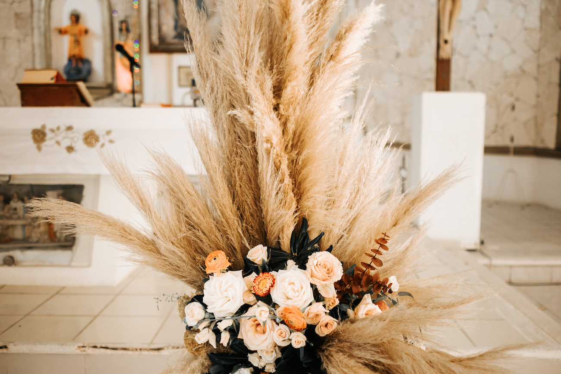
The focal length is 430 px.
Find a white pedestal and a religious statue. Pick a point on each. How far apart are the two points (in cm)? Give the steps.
White pedestal: at (446, 148), depth ≈ 274.7 cm
Religious statue: at (123, 60), depth ≈ 362.4 cm
Offset in the image plane ≈ 249.9 cm
Depth offset = 362.4 - 274.7 = 87.7 cm
Straight-line distance = √(offset in the image plane² + depth offset²) = √(249.9² + 87.7²) = 264.8 cm
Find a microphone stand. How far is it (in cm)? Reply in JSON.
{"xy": [130, 66], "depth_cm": 241.6}
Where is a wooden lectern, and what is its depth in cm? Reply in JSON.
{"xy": [52, 90], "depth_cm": 221.5}
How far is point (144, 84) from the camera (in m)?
3.878
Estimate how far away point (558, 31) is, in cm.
433.5
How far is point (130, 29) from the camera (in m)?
3.916
